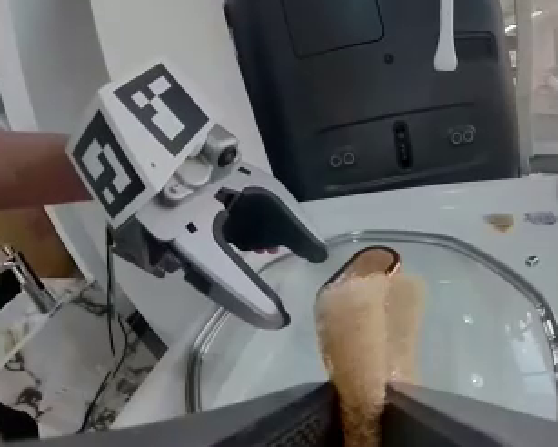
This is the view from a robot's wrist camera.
What's the camera depth reading for the spot at (208, 29)?
Around 15.1 in
How far into the scene is the spot at (206, 384), counting from the camera?
Around 8.5 in
how about the spot at (457, 307), is it farther than 5 in from the camera
Yep
What distance separates the spot at (160, 164) from the camera?
Around 6.3 in
Could you estimate how far the spot at (244, 177) is from the camera?
Around 9.5 in
Could you estimate how far the spot at (411, 197) is from the camera?
Around 14.2 in
